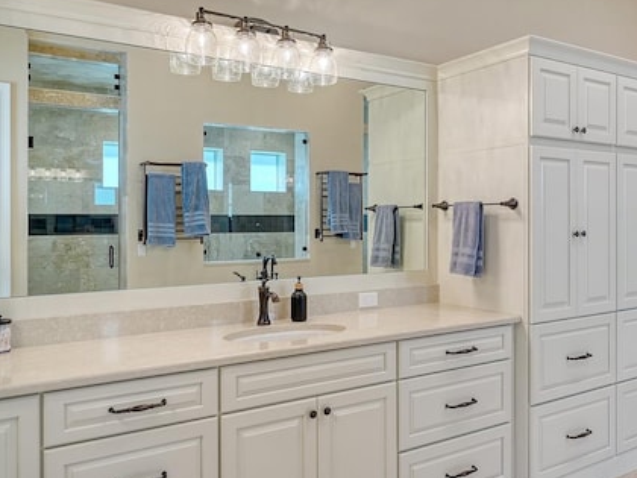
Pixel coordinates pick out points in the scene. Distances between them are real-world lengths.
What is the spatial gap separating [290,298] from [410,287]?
761 millimetres

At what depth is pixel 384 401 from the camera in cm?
236

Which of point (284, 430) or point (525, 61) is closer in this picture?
point (284, 430)

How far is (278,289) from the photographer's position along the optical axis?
9.08ft

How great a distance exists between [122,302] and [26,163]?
648 mm

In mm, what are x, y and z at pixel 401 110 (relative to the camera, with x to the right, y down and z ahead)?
(452, -705, 3167)

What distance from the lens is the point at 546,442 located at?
9.20 feet

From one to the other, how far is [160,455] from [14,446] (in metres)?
0.42

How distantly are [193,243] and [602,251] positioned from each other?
207 centimetres

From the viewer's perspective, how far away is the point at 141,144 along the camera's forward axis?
2.44 meters

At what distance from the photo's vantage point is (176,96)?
252 cm

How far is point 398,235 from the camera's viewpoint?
316 centimetres

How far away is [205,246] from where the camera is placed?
2.60 metres

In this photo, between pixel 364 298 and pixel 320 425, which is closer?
pixel 320 425

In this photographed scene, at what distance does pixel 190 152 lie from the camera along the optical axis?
8.43ft

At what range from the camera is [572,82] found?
113 inches

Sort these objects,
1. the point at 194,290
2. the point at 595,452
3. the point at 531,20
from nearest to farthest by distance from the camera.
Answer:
the point at 194,290
the point at 595,452
the point at 531,20

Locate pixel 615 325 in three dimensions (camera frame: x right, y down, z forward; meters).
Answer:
(1.56, 0.45, 3.07)

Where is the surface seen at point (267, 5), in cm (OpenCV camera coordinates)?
(-24, -111, 275)

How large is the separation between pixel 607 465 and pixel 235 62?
2.78m

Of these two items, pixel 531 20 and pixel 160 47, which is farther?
pixel 531 20

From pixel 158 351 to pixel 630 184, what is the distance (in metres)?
2.57

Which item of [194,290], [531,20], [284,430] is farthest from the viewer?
[531,20]
